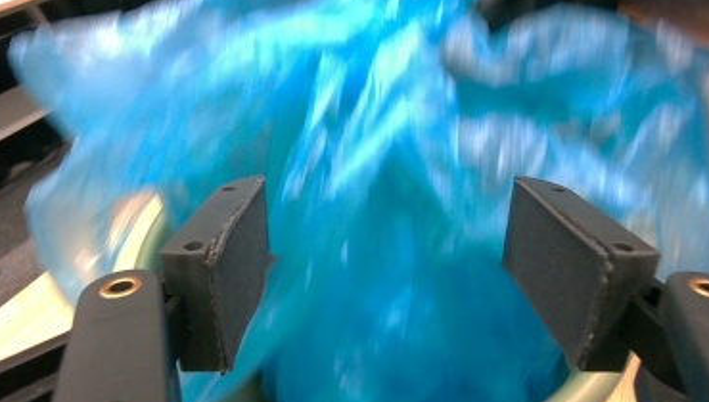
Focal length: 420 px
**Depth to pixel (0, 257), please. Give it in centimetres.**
150 centimetres

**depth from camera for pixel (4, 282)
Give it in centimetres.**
140 centimetres

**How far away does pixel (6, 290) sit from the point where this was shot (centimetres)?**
137 centimetres

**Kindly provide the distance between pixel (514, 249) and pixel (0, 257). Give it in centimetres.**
193 centimetres

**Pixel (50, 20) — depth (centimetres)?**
172 centimetres

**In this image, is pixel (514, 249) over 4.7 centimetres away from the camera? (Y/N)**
Y

